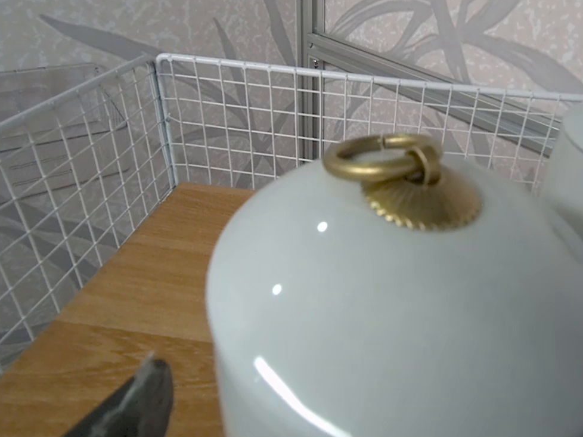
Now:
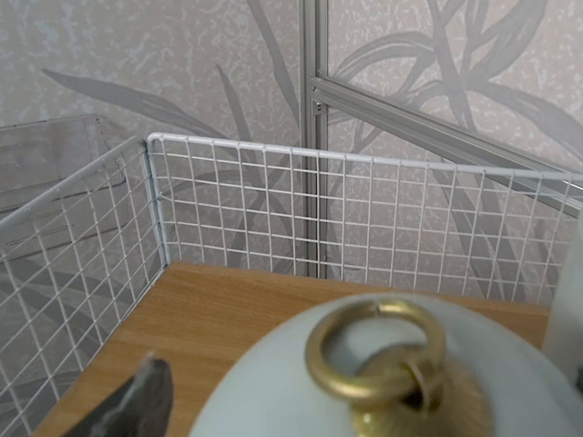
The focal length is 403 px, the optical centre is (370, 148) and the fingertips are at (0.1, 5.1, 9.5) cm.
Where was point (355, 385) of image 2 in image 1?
[368, 168]
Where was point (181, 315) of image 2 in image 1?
[192, 223]
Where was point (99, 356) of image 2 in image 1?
[117, 256]
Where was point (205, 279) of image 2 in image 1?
[213, 197]
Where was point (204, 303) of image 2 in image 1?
[214, 215]
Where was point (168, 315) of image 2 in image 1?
[180, 223]
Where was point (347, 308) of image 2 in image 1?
[358, 140]
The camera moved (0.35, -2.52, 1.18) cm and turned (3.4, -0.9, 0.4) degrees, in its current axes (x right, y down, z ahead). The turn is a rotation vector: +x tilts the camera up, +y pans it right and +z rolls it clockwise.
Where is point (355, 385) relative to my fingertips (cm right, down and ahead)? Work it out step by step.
In image 1: (368, 168)
Lens distortion: small
Without the rotation = (368, 168) rotated by (-3.4, 0.9, -0.4) degrees = (375, 192)
Disparity in y = 192 - 385 = -193 px
Pixels from centre = 192 - 148 = 44 px
Depth = (focal length * move down - pixels from centre * move ahead) / disparity = (403 * (-2.52) - 44 * 1.18) / (-193) = (-1015.56 - 51.92) / (-193) = -1067.48 / (-193) = 5.5 cm
Right of the camera ≈ -0.2 cm
Down from the camera ≈ 3.0 cm
From the fingertips = (right, down, depth) - fingertips = (-0.2, 3.0, 5.5) - (0.1, 5.1, 9.5) = (-0.3, -2.1, -4.0) cm
Is that point where the fingertips would close? no
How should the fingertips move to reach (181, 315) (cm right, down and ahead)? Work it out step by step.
In image 1: (192, 223)
Lens distortion: small, but non-square pixels can throw off triangulation
Estimated depth ≈ 18.9 cm
Right of the camera ≈ -8.8 cm
Down from the camera ≈ 7.3 cm
From the fingertips = (right, down, depth) - fingertips = (-8.8, 7.3, 18.9) - (0.1, 5.1, 9.5) = (-8.9, 2.2, 9.4) cm
Is that point where the fingertips would close? no
